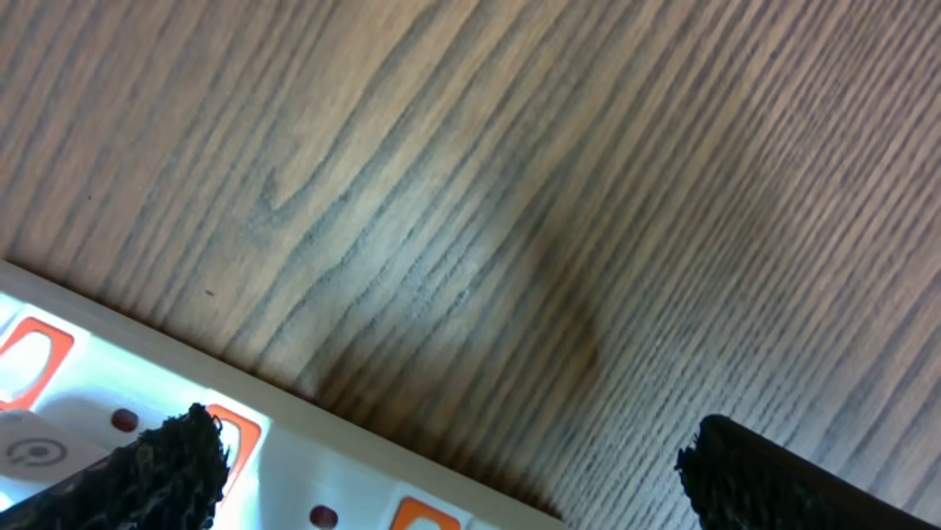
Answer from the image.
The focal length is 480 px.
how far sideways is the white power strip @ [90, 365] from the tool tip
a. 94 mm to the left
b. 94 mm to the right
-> a. 94 mm to the left
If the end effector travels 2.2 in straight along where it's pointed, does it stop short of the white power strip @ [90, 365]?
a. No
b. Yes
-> a. No
